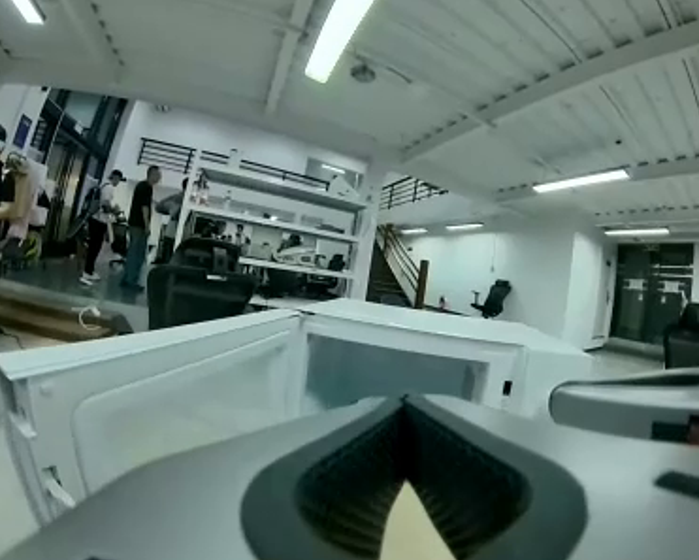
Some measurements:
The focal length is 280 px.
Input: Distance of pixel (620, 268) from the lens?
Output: 4.281 meters.
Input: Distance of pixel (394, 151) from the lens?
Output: 3.776 meters.
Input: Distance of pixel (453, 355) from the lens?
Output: 0.393 meters.
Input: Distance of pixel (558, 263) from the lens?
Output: 4.268 meters.
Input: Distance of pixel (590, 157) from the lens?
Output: 2.619 meters.
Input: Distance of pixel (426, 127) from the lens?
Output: 3.100 meters.
